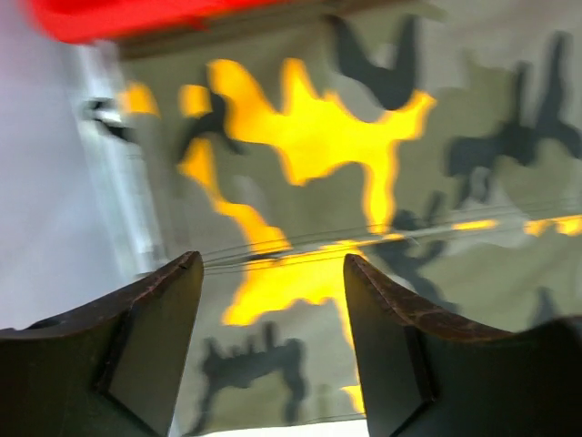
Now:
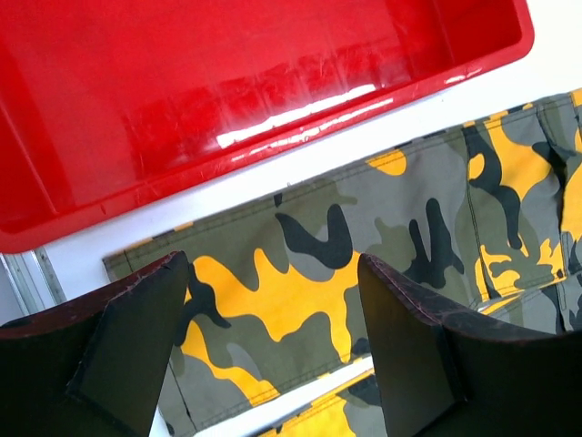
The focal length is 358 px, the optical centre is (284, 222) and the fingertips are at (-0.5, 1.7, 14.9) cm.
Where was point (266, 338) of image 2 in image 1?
[285, 177]
